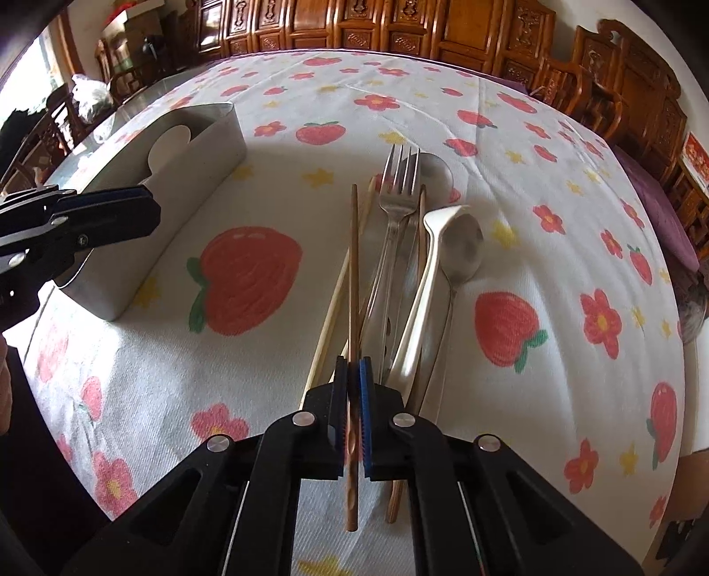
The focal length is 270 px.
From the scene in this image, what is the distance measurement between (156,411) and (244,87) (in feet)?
1.57

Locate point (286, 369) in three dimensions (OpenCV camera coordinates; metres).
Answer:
(-0.034, 0.036, 0.134)

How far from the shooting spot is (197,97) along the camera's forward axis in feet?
1.11

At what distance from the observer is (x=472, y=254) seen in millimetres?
156

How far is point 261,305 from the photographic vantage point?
150 millimetres

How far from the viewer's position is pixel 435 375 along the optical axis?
0.433 ft

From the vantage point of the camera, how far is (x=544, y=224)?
0.598ft

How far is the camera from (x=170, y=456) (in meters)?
0.11

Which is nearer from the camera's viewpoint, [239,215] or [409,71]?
[239,215]

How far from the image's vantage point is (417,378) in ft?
0.42

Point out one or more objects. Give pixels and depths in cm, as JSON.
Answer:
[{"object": "brown chopstick", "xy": [353, 266], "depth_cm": 15.3}, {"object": "tray wall", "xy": [177, 186], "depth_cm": 15.8}, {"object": "white plastic spork", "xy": [426, 275], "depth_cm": 14.4}, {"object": "pale chopstick", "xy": [333, 310], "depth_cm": 14.7}, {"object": "metal spoon", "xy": [463, 248], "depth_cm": 15.4}, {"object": "metal fork", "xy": [399, 191], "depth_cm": 17.5}]

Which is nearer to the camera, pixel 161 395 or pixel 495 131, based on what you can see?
pixel 161 395

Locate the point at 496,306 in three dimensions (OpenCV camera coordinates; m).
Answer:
(0.086, 0.005, 0.149)

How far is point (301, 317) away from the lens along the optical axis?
0.15 m

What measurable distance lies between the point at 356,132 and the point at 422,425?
25.7cm

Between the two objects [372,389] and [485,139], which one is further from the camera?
[485,139]

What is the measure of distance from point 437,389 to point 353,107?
1.003 ft

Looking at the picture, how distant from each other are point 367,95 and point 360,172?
182 mm
